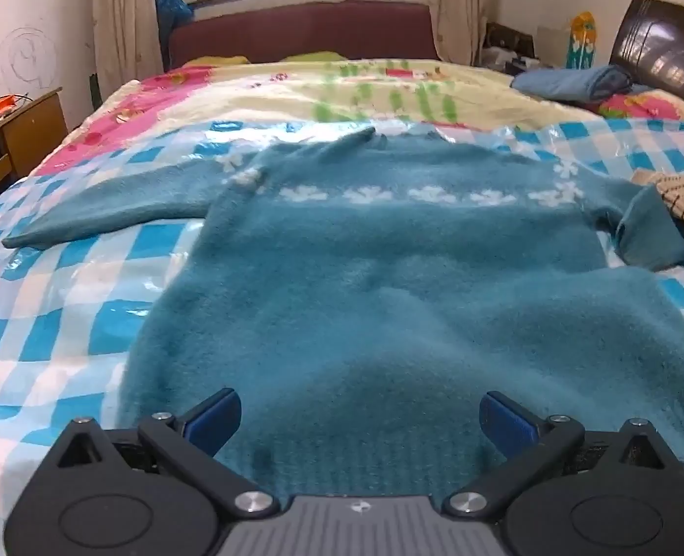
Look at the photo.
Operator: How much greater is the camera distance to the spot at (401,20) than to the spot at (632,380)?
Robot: 59.7 inches
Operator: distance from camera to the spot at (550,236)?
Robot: 13.4 inches
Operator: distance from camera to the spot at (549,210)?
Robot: 14.4 inches
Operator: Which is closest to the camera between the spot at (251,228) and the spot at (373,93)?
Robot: the spot at (251,228)
